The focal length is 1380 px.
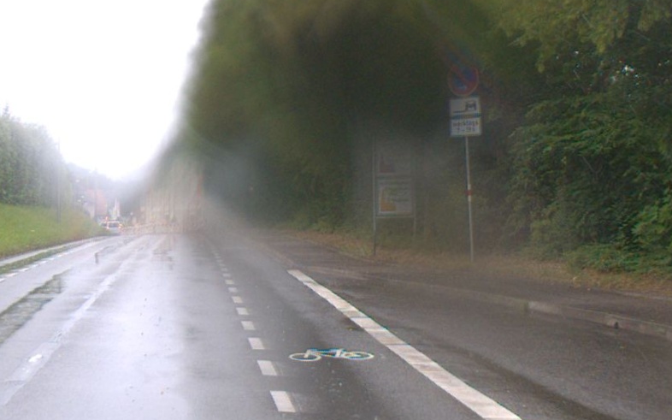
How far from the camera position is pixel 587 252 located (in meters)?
22.7

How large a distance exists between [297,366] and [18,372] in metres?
2.41

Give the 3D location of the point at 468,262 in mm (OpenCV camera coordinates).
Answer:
(2345, 881, 25148)

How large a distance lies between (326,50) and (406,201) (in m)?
3.50

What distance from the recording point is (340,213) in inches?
1792

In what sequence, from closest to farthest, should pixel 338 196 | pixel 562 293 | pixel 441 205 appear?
pixel 562 293, pixel 441 205, pixel 338 196

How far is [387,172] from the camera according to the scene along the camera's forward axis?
95.8 ft

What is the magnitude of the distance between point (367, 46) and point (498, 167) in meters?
6.03

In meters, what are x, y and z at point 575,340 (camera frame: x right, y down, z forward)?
(2.45, 1.27, 14.58)

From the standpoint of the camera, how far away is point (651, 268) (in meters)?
21.3

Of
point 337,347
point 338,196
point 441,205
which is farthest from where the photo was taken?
point 338,196

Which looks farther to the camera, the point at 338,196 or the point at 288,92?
the point at 338,196

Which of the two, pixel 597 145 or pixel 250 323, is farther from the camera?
pixel 597 145

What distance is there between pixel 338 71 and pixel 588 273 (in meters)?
12.5

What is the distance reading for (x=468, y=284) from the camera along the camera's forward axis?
21.1m

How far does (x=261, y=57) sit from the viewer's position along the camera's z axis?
114 feet

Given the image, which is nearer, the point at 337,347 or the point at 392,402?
the point at 392,402

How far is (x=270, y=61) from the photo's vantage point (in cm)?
3332

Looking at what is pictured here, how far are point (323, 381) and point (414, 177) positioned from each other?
60.2ft

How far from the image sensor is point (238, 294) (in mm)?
20684

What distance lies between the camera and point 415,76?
26624mm

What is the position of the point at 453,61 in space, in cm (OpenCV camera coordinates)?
(213, -259, 2554)

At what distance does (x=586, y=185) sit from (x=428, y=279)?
3.29 meters
